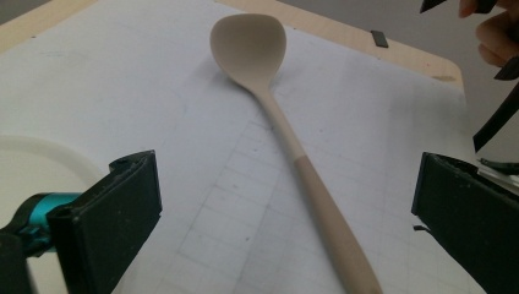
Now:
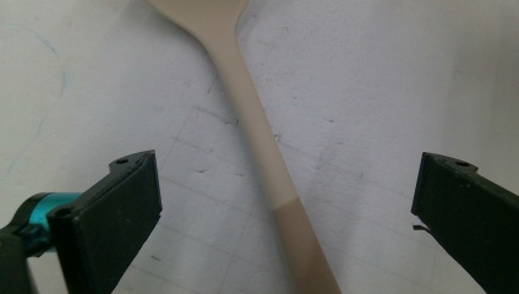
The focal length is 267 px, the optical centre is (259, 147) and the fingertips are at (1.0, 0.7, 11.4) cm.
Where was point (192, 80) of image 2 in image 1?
[247, 111]
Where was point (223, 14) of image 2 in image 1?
[262, 80]
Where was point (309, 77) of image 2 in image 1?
[308, 111]
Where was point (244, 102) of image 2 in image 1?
[275, 119]
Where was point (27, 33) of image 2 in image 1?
[167, 89]
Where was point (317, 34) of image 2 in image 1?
[310, 91]
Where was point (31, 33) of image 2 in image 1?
[168, 89]
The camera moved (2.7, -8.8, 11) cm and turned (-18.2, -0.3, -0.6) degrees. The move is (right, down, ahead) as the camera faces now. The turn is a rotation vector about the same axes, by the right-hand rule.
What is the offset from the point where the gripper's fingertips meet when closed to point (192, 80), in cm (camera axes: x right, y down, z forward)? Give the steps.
Same point in image 1: (247, 111)
Lens distortion: small
Without the rotation = (247, 111) rotated by (18.2, 0.3, 0.6) degrees = (248, 17)
Disparity in y = 17 - 80 = -63 px
Pixels from centre = 17 - 147 = -130 px
Depth = (focal length * move down - pixels from centre * move ahead) / disparity = (267 * (-8.8) - (-130) * 11) / (-63) = (-2349.6 - (-1430)) / (-63) = -919.6 / (-63) = 14.6 cm
Right of the camera = (x - centre x) * depth / focal length = (192 - 259) * 14.6 / 267 = -3.7 cm
Down from the camera = (y - centre y) * depth / focal length = (80 - 147) * 14.6 / 267 = -3.7 cm
From the fingertips = (right, down, depth) - fingertips = (-3.7, -3.7, 14.6) - (1.0, 0.7, 11.4) = (-4.7, -4.4, 3.2) cm
Is that point where the fingertips would close? no
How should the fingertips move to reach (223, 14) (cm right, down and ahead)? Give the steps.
Same point in image 1: (262, 80)
Lens distortion: small
Without the rotation = (262, 80) rotated by (18.2, 0.3, 0.6) degrees = (265, -22)
Disparity in x = 265 - 223 = 42 px
Pixels from centre = 265 - 259 = 6 px
Depth = (focal length * move right - pixels from centre * move ahead) / disparity = (267 * 2.7 - 6 * 11) / 42 = (720.9 - 66) / 42 = 654.9 / 42 = 15.6 cm
Right of the camera = (x - centre x) * depth / focal length = (223 - 259) * 15.6 / 267 = -2.1 cm
Down from the camera = (y - centre y) * depth / focal length = (14 - 147) * 15.6 / 267 = -7.8 cm
From the fingertips = (right, down, depth) - fingertips = (-2.1, -7.8, 15.6) - (1.0, 0.7, 11.4) = (-3.1, -8.5, 4.2) cm
Is that point where the fingertips would close? no
